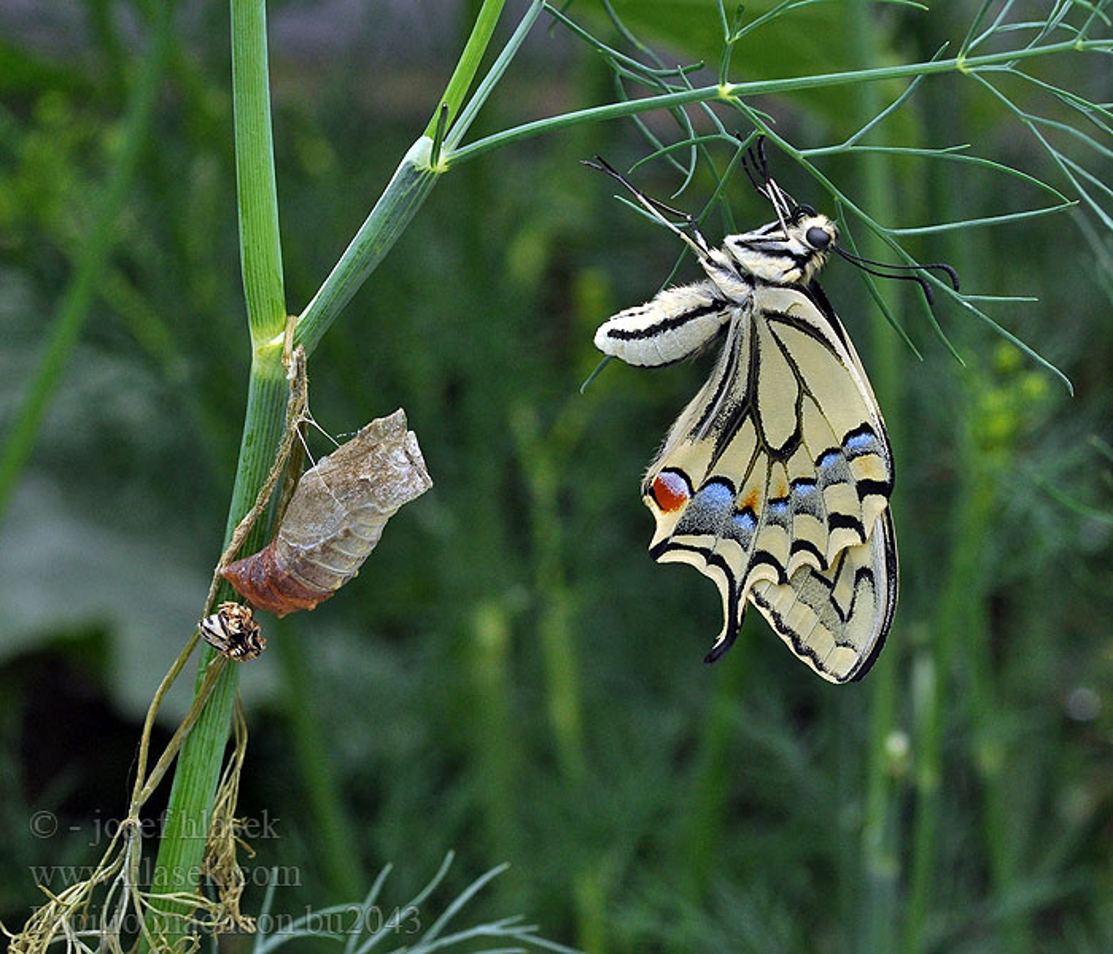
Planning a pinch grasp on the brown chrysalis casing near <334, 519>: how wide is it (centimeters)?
0.9 cm
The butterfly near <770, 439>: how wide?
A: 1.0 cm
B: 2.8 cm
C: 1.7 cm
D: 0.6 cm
B
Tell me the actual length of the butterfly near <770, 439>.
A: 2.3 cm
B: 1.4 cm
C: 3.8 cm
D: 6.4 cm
D
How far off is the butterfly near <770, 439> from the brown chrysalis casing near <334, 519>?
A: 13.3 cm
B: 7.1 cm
B
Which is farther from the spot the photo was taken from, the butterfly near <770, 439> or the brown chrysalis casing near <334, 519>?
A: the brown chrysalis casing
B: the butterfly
B
